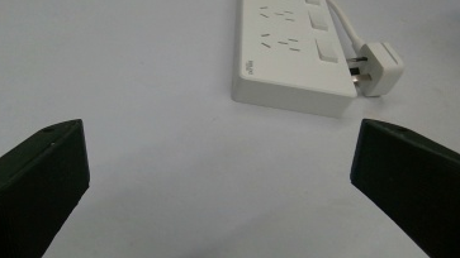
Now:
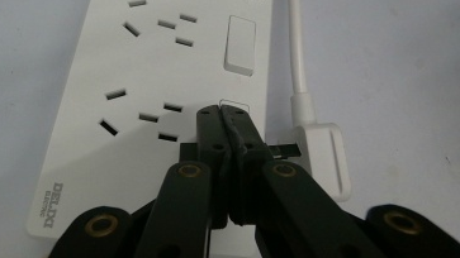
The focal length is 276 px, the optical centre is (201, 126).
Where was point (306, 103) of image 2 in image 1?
[362, 41]
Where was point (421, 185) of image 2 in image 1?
out of view
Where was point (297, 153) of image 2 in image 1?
[365, 58]
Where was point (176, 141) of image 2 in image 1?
[299, 51]
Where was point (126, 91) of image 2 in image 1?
[269, 34]
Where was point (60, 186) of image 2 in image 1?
[251, 61]
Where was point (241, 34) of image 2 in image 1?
[317, 16]
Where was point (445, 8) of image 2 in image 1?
[439, 18]
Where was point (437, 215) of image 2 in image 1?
out of view
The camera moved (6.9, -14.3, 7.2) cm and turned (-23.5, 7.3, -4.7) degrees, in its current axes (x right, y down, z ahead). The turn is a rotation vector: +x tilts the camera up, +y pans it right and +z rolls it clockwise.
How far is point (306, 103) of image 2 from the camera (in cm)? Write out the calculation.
Match in image 1: (362, 41)
Lens distortion: small
With the camera's turn undone = (362, 41) rotated by (23.5, -7.3, 4.7) degrees = (360, -81)
Shift in y = -81 − 103 = -184 px
Pixels from centre = -81 − 126 = -207 px
Depth = (focal length × move down − pixels from centre × move ahead) / shift = (276 × (-14.3) − (-207) × 7.2) / (-184) = (-3946.8 − (-1490.4)) / (-184) = -2456.4 / (-184) = 13.3 cm
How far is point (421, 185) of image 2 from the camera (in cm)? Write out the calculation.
Match in image 1: out of view, so can't triangulate
Estimated depth ≈ 16.9 cm
